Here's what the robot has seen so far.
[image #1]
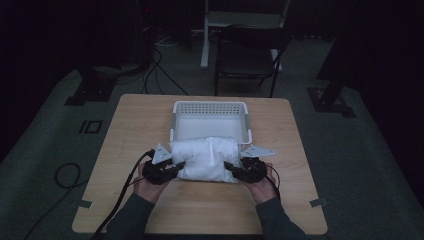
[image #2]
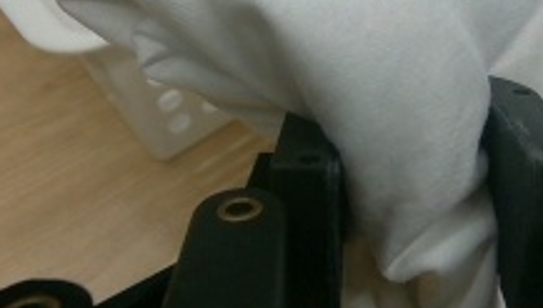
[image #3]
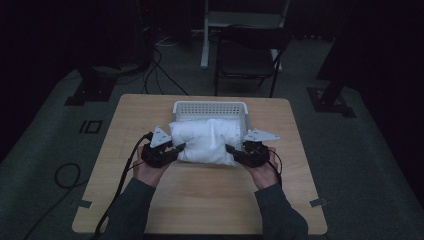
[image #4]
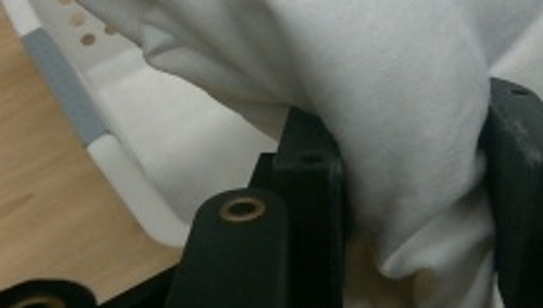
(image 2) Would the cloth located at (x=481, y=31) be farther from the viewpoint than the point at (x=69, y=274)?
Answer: no
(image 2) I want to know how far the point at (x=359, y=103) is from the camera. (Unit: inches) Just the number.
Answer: 3
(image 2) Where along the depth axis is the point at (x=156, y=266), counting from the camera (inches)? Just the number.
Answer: 8
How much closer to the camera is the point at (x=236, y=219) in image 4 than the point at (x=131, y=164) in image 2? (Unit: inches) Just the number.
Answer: 6
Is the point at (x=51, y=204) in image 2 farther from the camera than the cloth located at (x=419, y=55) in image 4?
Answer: yes
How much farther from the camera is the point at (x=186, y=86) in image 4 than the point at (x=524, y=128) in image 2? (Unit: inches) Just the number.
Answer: 10
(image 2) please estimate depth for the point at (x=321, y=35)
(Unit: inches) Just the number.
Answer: 3
